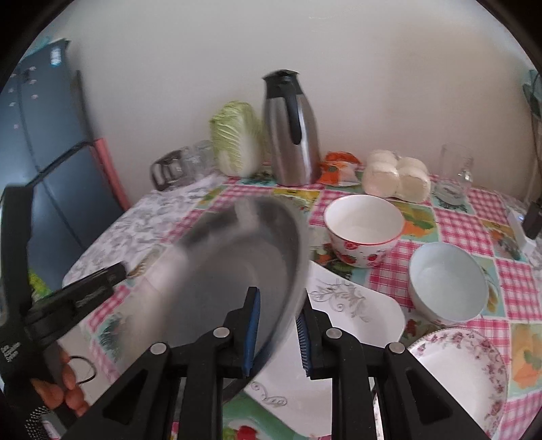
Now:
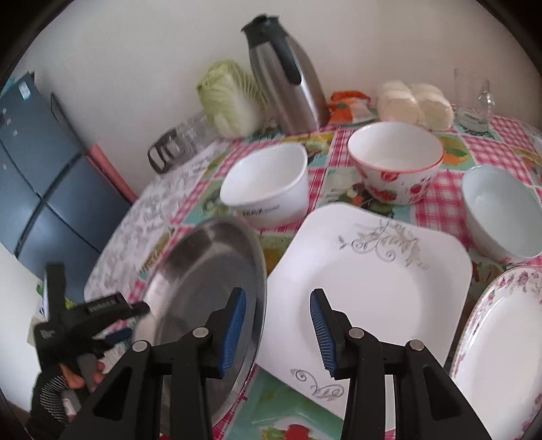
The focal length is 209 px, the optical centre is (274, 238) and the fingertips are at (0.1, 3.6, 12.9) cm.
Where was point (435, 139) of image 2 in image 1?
[400, 216]
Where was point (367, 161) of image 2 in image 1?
[335, 230]
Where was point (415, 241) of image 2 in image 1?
[362, 299]
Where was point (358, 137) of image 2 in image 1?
[334, 206]
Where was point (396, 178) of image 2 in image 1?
[355, 248]
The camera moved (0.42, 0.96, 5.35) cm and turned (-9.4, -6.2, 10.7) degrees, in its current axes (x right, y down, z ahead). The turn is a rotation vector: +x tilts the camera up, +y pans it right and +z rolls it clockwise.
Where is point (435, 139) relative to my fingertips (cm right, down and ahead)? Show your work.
Match in image 1: (400, 216)
Lens distortion: too large to triangulate
Depth by eye ~ 16.3 cm
Right of the camera ~ 18.1 cm
Down from the camera ~ -11.2 cm
Offset = (right, down, depth) - fingertips = (18.1, -11.2, 16.3) - (0.1, 3.6, 12.9) = (18.0, -14.8, 3.4) cm
Between the fingers? no
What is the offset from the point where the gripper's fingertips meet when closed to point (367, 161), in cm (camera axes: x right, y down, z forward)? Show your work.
Match in image 1: (335, 230)
Lens distortion: too large to triangulate
Depth by eye ~ 22.9 cm
Right of the camera ~ 11.5 cm
Down from the camera ~ -9.6 cm
Offset = (right, down, depth) - fingertips = (11.5, -9.6, 22.9) - (0.1, 3.6, 12.9) = (11.4, -13.2, 10.0) cm
Between the fingers? no
